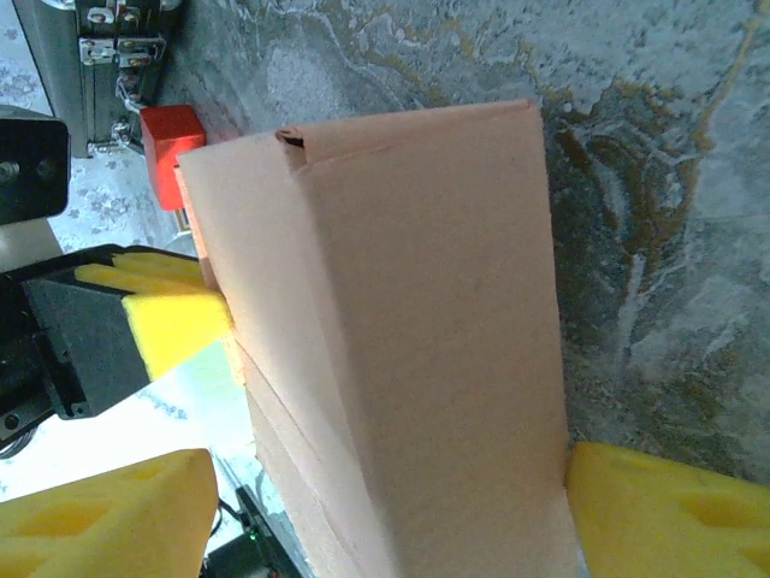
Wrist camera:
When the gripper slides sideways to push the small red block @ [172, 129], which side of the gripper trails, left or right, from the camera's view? right
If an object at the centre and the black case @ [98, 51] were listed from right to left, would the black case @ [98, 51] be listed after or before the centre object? after
